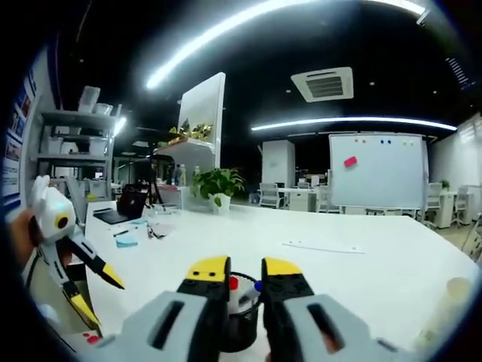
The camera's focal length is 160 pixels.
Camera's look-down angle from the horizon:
0 degrees
